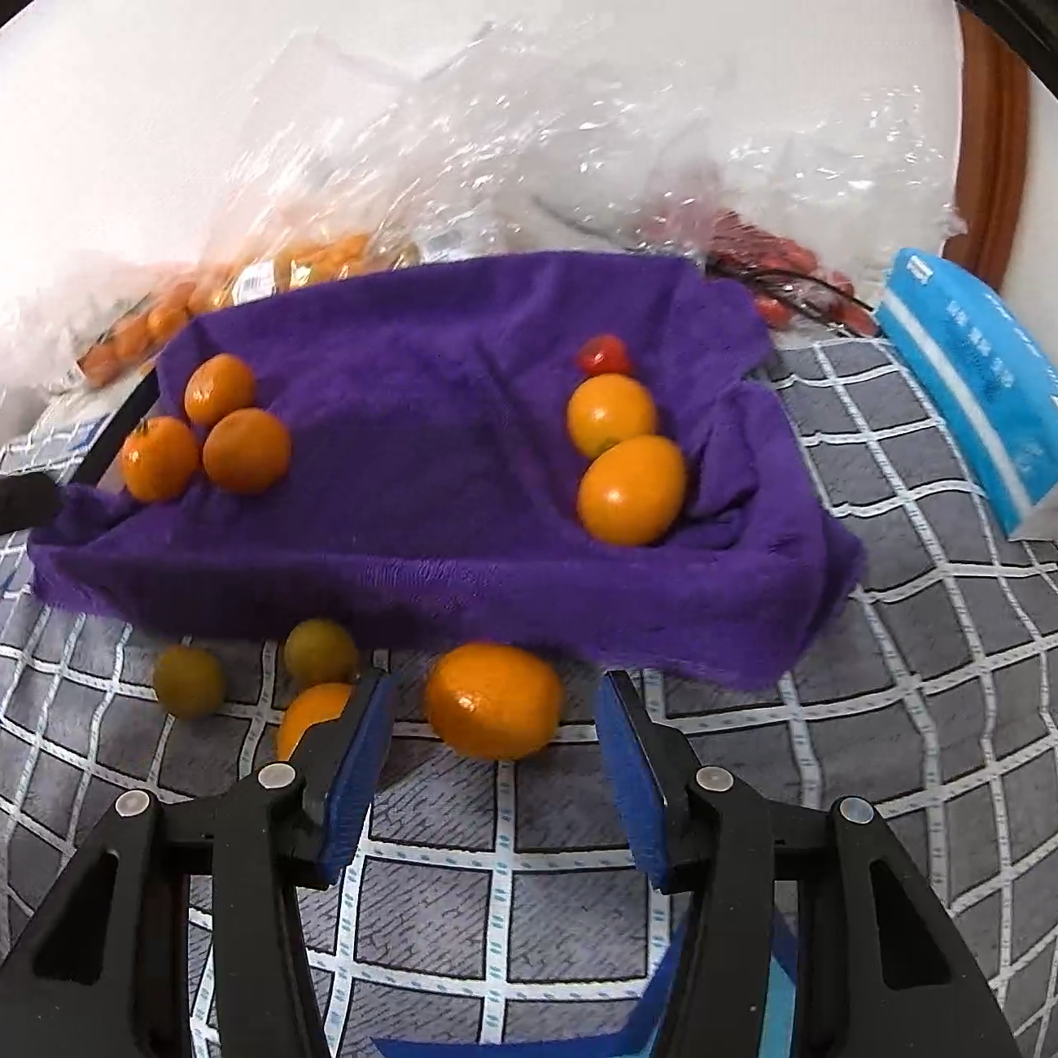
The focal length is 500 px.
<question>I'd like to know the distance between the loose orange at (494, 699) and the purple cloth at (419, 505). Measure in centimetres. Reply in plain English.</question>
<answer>9.1cm</answer>
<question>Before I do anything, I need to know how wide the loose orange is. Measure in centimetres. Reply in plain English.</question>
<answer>Around 3.5cm across.</answer>
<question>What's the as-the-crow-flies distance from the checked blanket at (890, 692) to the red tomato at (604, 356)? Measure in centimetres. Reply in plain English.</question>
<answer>16.8cm</answer>
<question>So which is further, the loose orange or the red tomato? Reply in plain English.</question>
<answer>The red tomato lies farther out.</answer>
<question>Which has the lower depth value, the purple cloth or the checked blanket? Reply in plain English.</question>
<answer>I'd say the checked blanket.</answer>
